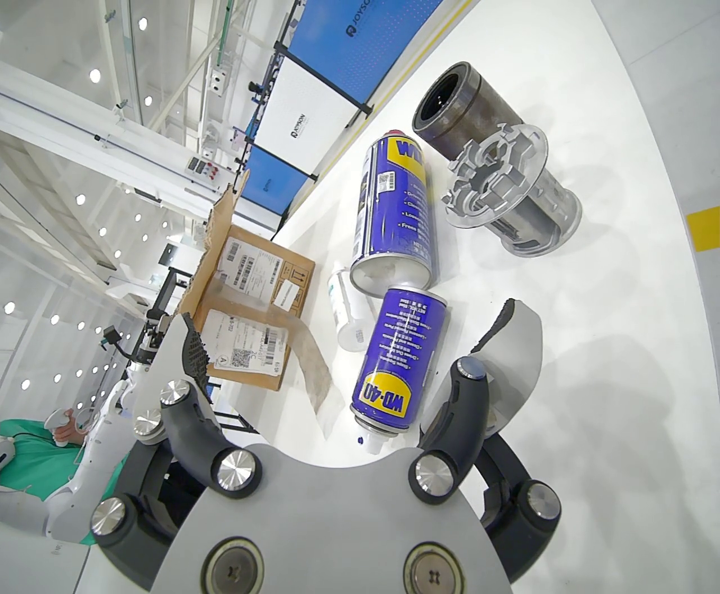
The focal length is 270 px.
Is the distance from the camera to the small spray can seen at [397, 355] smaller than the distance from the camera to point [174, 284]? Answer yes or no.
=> Yes
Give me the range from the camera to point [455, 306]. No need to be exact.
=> ~20 centimeters
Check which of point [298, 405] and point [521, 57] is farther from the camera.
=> Point [298, 405]
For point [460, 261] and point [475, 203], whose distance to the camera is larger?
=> Point [460, 261]
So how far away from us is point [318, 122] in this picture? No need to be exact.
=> ~316 centimeters
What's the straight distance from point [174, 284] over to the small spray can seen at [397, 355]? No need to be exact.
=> ~179 centimeters
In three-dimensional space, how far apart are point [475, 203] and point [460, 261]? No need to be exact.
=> ~8 centimeters
